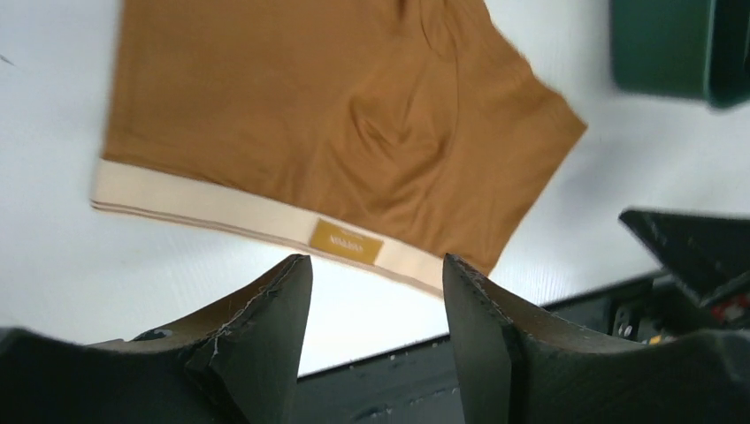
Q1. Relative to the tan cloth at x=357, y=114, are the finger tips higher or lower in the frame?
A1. Lower.

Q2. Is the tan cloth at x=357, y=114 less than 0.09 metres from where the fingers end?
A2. No.

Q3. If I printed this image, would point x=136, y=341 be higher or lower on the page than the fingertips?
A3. Lower.

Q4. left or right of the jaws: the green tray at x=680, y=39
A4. Right.

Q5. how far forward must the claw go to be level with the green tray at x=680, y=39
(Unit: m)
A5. 0.191 metres.

